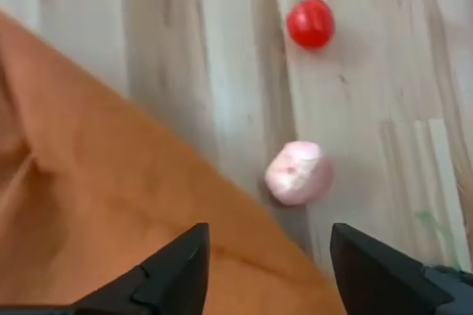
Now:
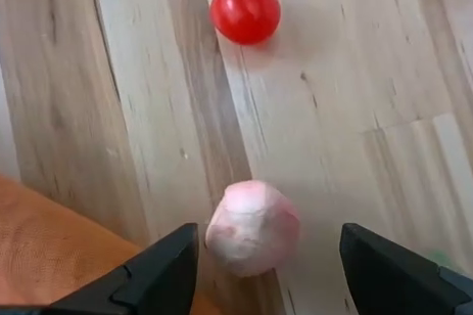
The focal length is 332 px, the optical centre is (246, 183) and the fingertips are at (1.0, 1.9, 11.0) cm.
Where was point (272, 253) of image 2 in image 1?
[314, 189]
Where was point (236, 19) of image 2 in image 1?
[304, 30]
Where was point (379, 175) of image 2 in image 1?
[387, 153]
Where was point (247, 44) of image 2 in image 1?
[308, 49]
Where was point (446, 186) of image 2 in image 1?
[433, 168]
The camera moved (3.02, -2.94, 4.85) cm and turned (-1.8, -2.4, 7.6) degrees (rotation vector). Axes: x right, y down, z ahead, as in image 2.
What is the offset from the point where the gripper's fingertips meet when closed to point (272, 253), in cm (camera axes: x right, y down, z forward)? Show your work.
In image 1: (314, 189)
Lens distortion: small
With the camera's turn undone = (314, 189) rotated by (1.8, 2.4, -7.6) degrees = (328, 169)
Shift in y = 169 - 253 = -84 px
Pixels from centre = 169 - 183 = -14 px
Depth = (focal length * move down - pixels from centre * move ahead) / shift = (332 * (-2.94) - (-14) * 4.85) / (-84) = (-976.08 - (-67.9)) / (-84) = -908.18 / (-84) = 10.8 cm
Right of the camera = (x - centre x) * depth / focal length = (272 - 246) * 10.8 / 332 = 0.8 cm
Down from the camera = (y - centre y) * depth / focal length = (253 - 183) * 10.8 / 332 = 2.3 cm
From the fingertips = (right, down, depth) - fingertips = (0.8, 2.3, 10.8) - (1.0, 1.9, 11.0) = (-0.2, 0.4, -0.2) cm
If I closed now, would that point be between the fingertips? yes
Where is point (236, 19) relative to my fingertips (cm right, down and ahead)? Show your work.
In image 1: (304, 30)
Lens distortion: small
With the camera's turn undone = (304, 30) rotated by (1.8, 2.4, -7.6) degrees = (297, 9)
Shift in x = 297 - 236 = 61 px
Pixels from centre = 297 - 246 = 51 px
Depth = (focal length * move right - pixels from centre * move ahead) / shift = (332 * 3.02 - 51 * 4.85) / 61 = (1002.64 - 247.35) / 61 = 755.29 / 61 = 12.4 cm
Right of the camera = (x - centre x) * depth / focal length = (236 - 246) * 12.4 / 332 = -0.4 cm
Down from the camera = (y - centre y) * depth / focal length = (19 - 183) * 12.4 / 332 = -6.1 cm
From the fingertips = (right, down, depth) - fingertips = (-0.4, -6.1, 12.4) - (1.0, 1.9, 11.0) = (-1.4, -8.0, 1.4) cm
If I closed now, would that point be between the fingertips? no
